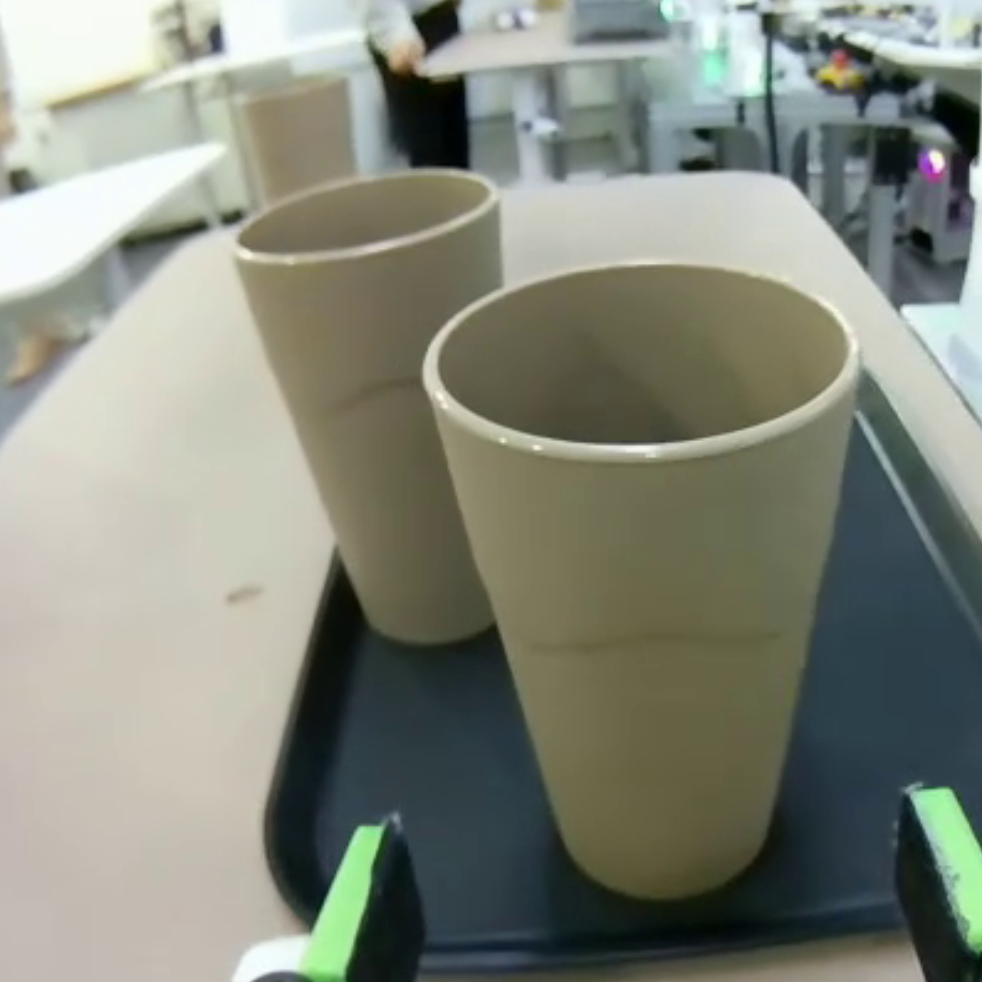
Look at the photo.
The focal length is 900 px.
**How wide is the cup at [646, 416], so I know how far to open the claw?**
Approximately 7.2 cm.

